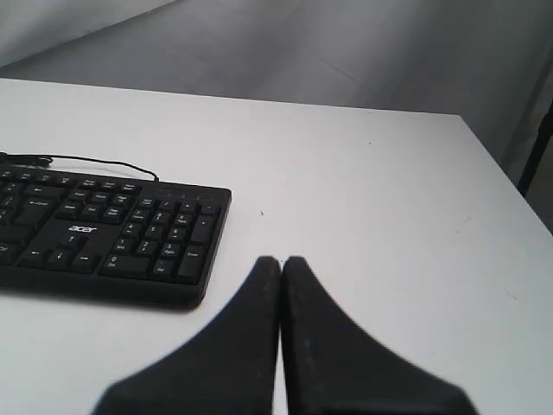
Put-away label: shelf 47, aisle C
Could you estimate how far the point @ x=537, y=147 is from the camera in inches? Round it.
35

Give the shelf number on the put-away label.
Shelf 47

Range to pixel x=500, y=281 in inches? Round it.
14

how far away is pixel x=489, y=254 from the camera in this shot
[inches] Round it.
16

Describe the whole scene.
A black keyboard with a cable lies on the left side of a white tabletop, partly cut off by the edge of the photo. The rest of the table is mostly empty, with a grey surface behind it. The dark jaws of the gripper reach in from the bottom.

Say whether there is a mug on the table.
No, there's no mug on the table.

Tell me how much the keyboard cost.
I can't tell the keyboard's price from a photo.

